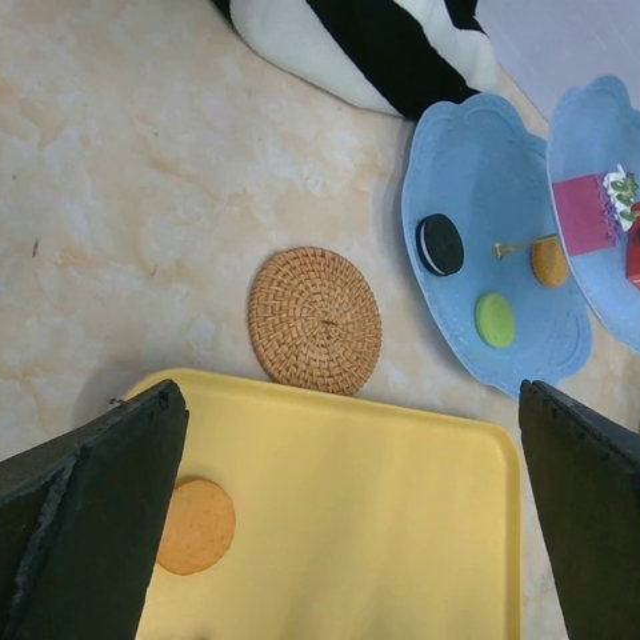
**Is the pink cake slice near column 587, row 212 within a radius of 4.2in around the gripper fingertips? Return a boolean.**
false

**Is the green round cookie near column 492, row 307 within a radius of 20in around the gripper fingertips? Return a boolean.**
true

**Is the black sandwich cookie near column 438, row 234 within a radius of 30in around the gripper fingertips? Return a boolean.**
true

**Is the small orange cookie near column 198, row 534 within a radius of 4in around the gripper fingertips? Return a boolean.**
false

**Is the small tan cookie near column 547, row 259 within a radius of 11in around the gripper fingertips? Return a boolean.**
false

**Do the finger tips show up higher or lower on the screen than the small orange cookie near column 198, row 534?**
higher

